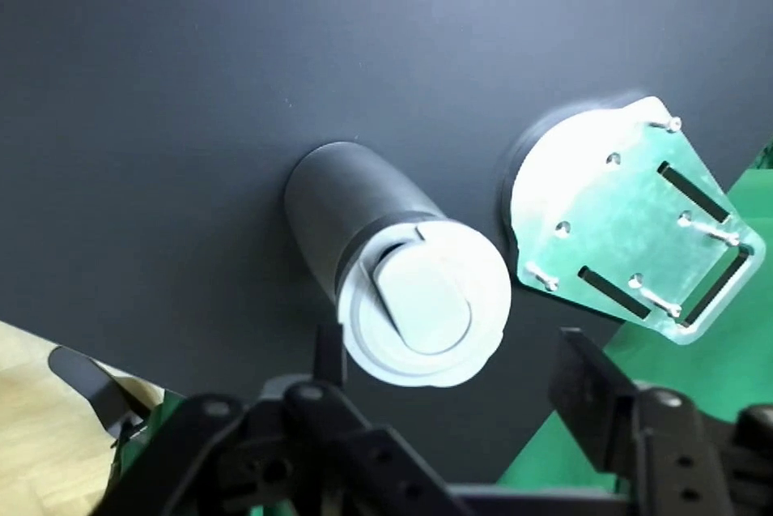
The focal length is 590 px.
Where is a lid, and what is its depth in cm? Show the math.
Position in the image: (425, 284)
Endpoints: (337, 303), (509, 303)
Size in pixels = 509 - 337 = 172 px
Physical size ≈ 8.7 cm
Distance = focal length · physical size / size in pixels = 590 · 8.7 / 172 = 29.8 cm
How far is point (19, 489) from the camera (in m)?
1.372
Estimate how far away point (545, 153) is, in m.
0.501
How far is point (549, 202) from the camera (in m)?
0.518
